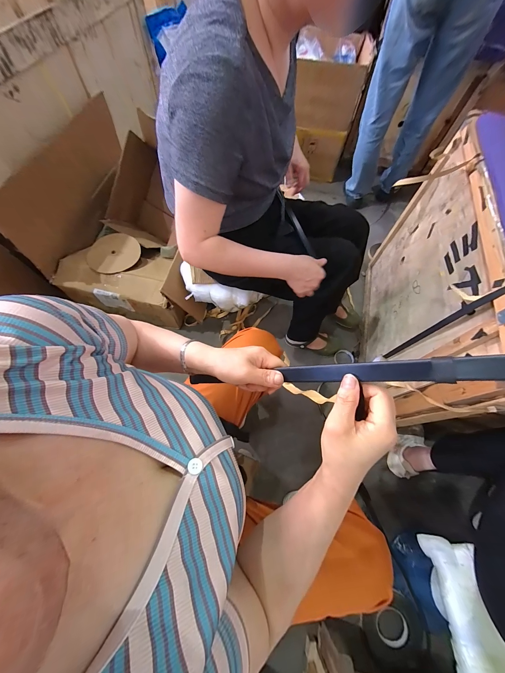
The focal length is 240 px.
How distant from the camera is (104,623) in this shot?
14.8cm

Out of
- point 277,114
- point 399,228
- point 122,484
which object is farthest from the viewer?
point 399,228

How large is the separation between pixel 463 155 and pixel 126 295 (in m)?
1.155

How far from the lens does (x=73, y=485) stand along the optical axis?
0.564 feet

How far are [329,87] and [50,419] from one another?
5.810ft

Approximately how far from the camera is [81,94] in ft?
2.990

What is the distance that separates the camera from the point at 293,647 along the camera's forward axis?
65.4 cm

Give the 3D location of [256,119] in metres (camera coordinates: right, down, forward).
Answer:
(0.006, -0.348, 0.381)

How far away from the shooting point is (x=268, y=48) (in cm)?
40.4

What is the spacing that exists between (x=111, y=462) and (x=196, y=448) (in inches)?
3.25

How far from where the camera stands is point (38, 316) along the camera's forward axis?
0.645 ft

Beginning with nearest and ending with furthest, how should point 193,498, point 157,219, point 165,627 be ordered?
point 165,627 < point 193,498 < point 157,219

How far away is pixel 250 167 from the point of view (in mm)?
443

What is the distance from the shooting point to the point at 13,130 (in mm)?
694

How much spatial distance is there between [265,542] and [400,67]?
5.123 feet

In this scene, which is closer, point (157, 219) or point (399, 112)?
point (157, 219)

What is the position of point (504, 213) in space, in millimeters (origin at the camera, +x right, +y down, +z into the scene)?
(513, -251, 483)

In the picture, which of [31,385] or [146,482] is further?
[146,482]

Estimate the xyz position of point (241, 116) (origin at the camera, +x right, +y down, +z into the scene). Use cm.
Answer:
(-1.7, -33.6, 36.2)

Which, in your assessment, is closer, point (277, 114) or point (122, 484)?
point (122, 484)

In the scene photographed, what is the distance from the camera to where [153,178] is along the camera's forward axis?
104.4cm

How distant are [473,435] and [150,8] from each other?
7.414 ft

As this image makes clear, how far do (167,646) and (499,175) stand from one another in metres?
0.917
